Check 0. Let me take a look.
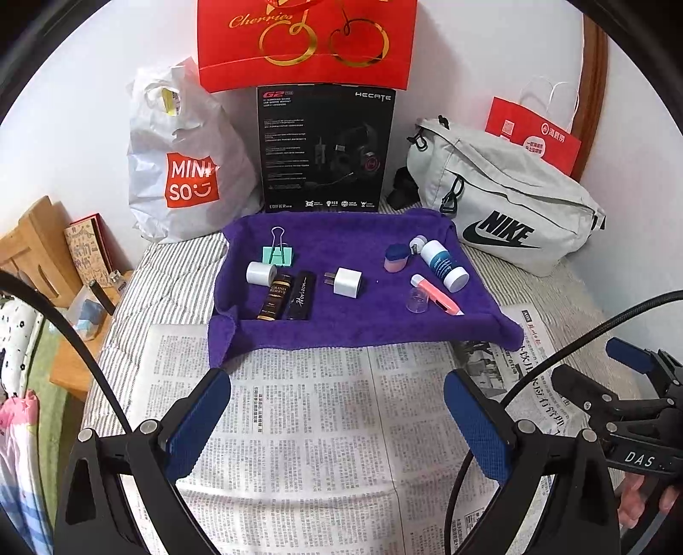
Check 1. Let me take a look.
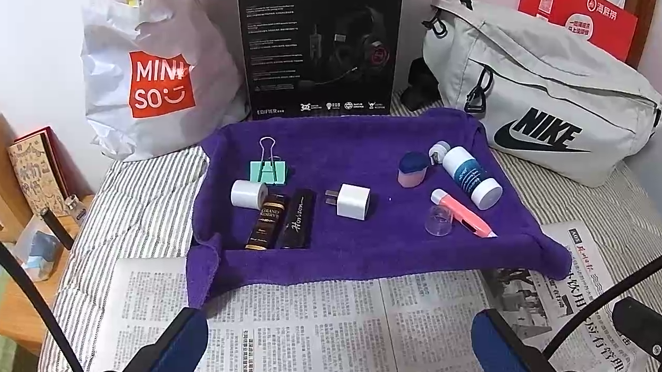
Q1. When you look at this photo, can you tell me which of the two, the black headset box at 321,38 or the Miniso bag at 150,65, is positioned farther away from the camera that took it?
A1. The black headset box.

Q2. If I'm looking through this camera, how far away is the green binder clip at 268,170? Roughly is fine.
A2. 36 centimeters.

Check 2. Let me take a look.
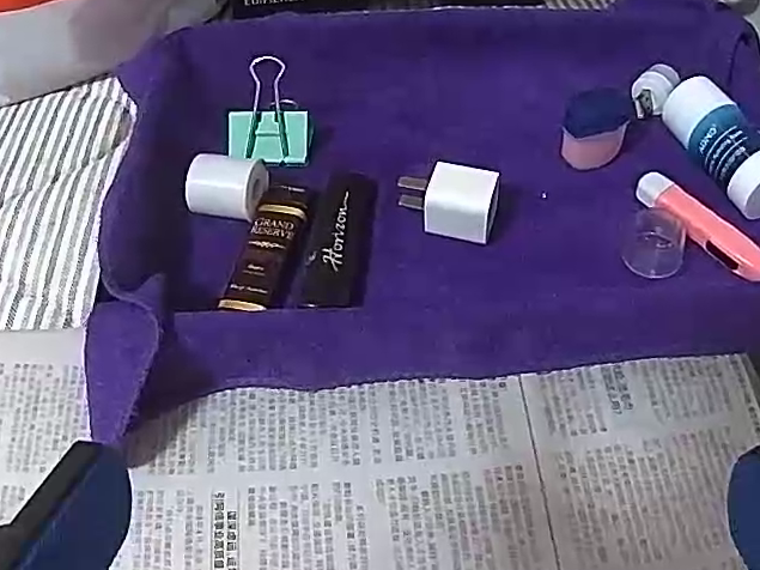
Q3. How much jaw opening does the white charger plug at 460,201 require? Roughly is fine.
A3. 3 centimeters.

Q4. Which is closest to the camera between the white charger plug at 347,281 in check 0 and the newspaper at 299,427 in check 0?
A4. The newspaper.

